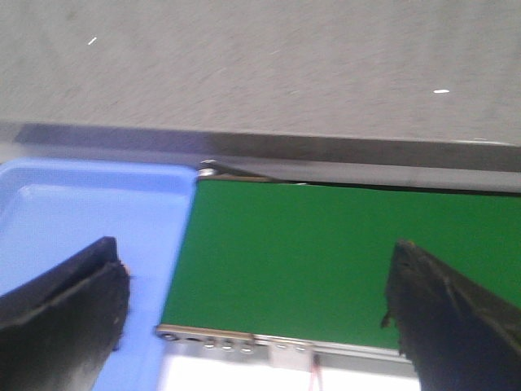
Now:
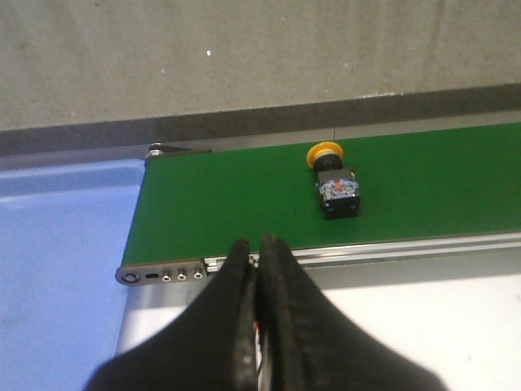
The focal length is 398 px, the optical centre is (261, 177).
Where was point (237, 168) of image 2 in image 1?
[299, 209]
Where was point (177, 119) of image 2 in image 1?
[235, 136]
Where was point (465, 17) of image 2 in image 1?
out of view
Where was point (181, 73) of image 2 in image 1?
[242, 76]
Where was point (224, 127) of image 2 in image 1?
[286, 151]
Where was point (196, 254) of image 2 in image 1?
[246, 325]
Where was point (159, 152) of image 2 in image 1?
[212, 173]
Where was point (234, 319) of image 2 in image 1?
on the gripper
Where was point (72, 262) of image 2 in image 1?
hidden
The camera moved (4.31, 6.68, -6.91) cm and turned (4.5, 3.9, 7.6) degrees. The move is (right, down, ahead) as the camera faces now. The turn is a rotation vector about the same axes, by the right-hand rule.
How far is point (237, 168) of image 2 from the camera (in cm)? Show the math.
Match in image 1: (299, 209)
Lens distortion: small
Corrected for the turn = (299, 209) rotated by (-4.5, -3.9, -7.6) degrees = (278, 237)
Shift in y = 237 - 168 = 69 px
Pixels from centre = 237 - 177 = 60 px
Depth = (focal length * move down - pixels from centre * move ahead) / shift = (398 * 6.68 - 60 * (-6.91)) / 69 = (2658.64 - (-414.6)) / 69 = 3073.24 / 69 = 44.5 cm
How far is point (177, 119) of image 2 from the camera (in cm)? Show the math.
Match in image 1: (235, 136)
Lens distortion: small
Corrected for the turn = (235, 136) rotated by (-4.5, -3.9, -7.6) degrees = (205, 173)
Shift in y = 173 - 119 = 54 px
Pixels from centre = 173 - 177 = -4 px
Depth = (focal length * move down - pixels from centre * move ahead) / shift = (398 * 6.68 - (-4) * (-6.91)) / 54 = (2658.64 - 27.64) / 54 = 2631 / 54 = 48.7 cm
